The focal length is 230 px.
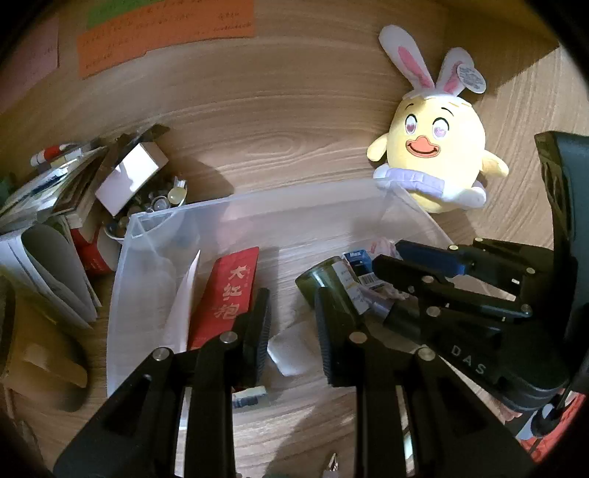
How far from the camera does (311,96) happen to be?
0.830ft

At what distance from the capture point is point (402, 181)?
0.823 ft

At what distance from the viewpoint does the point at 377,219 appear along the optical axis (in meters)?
0.26

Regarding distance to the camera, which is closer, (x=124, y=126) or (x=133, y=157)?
(x=133, y=157)

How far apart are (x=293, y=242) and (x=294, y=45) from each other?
0.24 m

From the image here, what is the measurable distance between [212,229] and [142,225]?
0.214 ft

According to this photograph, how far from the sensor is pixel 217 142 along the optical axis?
0.829 feet

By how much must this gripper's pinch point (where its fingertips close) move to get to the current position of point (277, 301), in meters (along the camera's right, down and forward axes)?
(-0.015, 0.023, 0.070)

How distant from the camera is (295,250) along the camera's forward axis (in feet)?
0.80

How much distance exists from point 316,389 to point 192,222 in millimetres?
171

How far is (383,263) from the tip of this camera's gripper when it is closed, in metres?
0.06

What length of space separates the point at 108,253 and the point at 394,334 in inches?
11.80

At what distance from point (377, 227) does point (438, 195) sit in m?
0.09

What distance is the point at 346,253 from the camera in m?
0.23

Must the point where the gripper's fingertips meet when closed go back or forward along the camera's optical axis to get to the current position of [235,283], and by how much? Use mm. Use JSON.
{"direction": "forward", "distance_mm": 51}

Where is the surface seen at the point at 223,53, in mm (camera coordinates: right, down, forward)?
(-78, -202, 177)

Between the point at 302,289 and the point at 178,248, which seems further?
the point at 178,248

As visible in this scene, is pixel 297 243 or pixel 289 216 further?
pixel 297 243

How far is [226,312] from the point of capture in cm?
15.9

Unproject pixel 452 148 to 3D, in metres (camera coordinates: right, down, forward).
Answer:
(0.193, -0.109, 0.210)

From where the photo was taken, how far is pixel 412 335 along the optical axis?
0.15 m

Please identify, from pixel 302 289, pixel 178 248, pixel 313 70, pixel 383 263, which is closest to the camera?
pixel 383 263

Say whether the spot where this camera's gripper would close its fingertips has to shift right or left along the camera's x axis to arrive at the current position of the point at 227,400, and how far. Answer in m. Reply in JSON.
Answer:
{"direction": "left", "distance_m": 0.019}

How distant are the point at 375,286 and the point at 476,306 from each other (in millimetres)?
122

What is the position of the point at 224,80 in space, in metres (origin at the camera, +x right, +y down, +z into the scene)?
(-0.079, -0.178, 0.201)

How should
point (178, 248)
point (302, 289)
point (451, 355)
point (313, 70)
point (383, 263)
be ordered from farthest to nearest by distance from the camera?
1. point (313, 70)
2. point (178, 248)
3. point (302, 289)
4. point (383, 263)
5. point (451, 355)

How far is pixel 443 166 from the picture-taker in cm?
22.3
